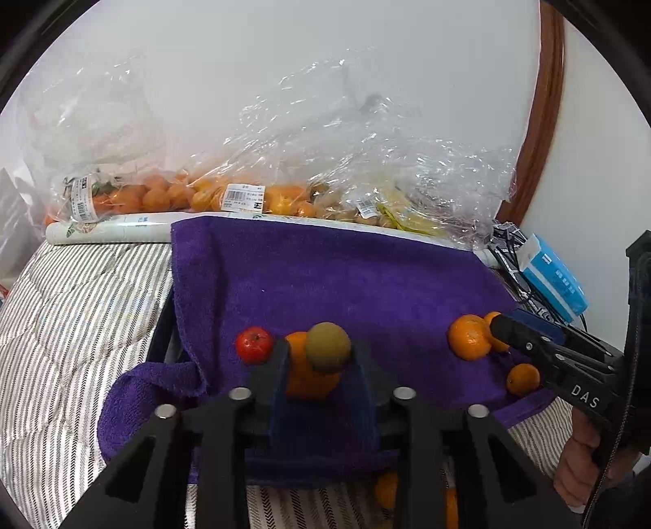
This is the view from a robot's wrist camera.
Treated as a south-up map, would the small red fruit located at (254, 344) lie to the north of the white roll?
yes
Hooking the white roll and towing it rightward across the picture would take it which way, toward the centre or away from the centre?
toward the centre
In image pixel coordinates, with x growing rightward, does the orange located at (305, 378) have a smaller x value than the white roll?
no
